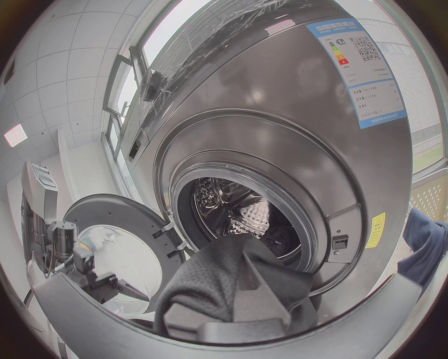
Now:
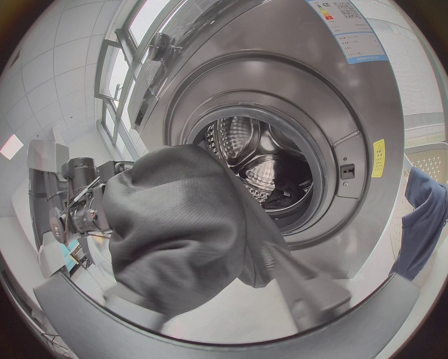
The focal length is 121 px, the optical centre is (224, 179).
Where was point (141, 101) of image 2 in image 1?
[134, 138]
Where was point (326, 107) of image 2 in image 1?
[323, 179]
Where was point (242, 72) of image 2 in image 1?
[231, 131]
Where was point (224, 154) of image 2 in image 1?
[218, 192]
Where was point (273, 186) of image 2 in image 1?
[267, 225]
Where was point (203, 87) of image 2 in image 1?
[191, 139]
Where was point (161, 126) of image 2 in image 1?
[152, 167]
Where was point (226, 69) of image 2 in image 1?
[214, 125]
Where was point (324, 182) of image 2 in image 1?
[313, 252]
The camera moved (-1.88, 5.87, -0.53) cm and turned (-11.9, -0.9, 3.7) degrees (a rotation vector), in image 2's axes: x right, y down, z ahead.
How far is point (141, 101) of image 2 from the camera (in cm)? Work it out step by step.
In image 1: (134, 138)
Lens distortion: too large to triangulate
Estimated depth ≈ 23.4 cm
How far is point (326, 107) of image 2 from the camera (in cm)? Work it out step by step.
In image 1: (323, 179)
Lens distortion: too large to triangulate
Estimated depth ≈ 10.4 cm
